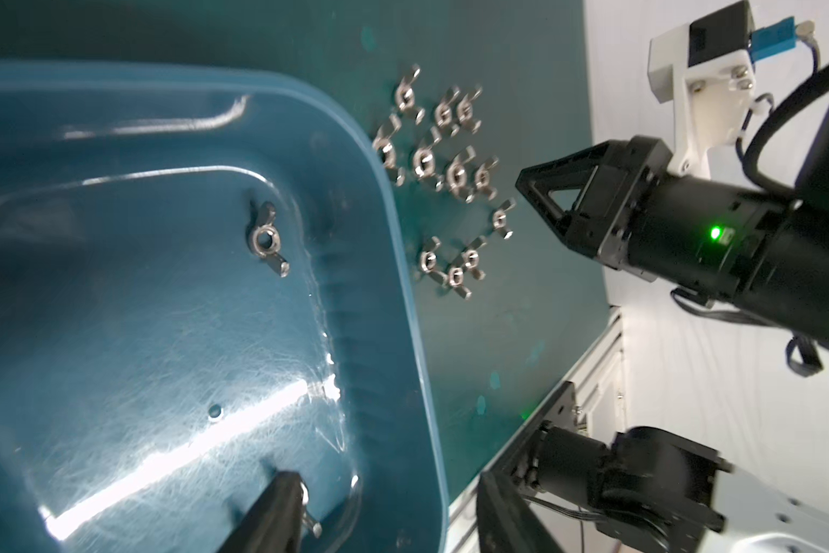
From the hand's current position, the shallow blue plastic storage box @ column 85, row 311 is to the left.
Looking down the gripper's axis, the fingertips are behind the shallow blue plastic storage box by 5.9 cm.
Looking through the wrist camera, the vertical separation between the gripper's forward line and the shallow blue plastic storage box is 1.9 cm up.
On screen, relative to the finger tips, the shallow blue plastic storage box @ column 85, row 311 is higher.
